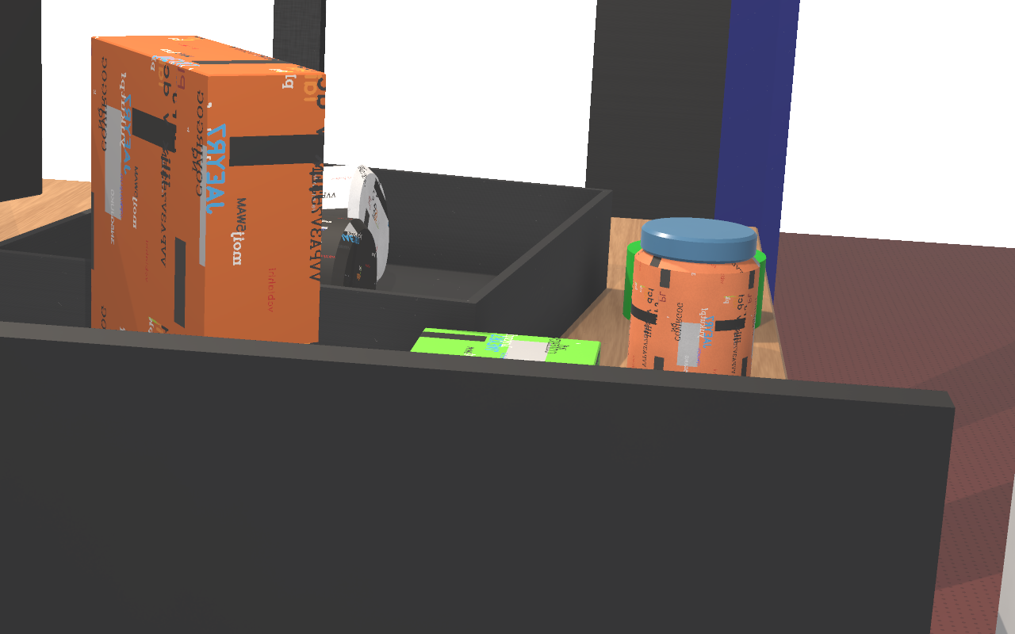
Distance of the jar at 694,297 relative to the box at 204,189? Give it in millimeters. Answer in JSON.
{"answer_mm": 349}
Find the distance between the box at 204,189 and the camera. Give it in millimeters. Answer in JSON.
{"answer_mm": 900}
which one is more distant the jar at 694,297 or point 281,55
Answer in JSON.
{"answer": "point 281,55"}
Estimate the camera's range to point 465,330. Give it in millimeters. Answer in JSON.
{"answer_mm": 1054}
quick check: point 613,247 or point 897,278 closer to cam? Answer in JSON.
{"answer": "point 613,247"}
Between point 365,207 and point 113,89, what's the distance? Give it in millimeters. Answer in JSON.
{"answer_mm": 327}
